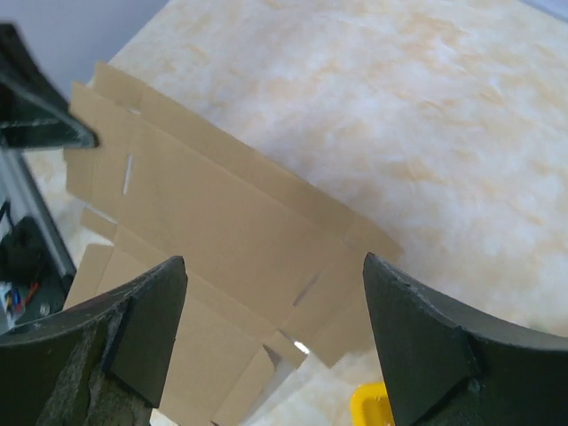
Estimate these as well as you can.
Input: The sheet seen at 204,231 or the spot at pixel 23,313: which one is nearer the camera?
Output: the sheet seen at 204,231
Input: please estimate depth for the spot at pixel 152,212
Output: 32.7 centimeters
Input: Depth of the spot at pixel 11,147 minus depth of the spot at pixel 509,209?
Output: -6.1 centimeters
